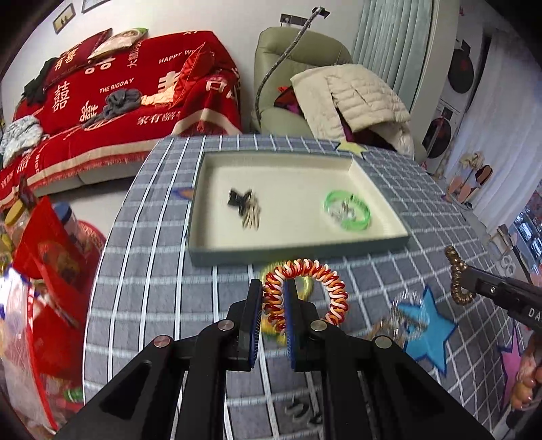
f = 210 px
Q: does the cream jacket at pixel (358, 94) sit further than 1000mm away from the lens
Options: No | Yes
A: No
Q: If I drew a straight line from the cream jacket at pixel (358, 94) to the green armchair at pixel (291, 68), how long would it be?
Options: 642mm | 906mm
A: 642mm
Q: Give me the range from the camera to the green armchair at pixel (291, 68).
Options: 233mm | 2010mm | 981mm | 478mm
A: 981mm
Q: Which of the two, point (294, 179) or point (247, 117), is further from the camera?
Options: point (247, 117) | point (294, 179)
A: point (247, 117)
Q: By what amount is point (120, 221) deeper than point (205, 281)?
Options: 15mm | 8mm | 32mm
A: 32mm
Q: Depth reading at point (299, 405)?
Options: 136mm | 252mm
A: 136mm
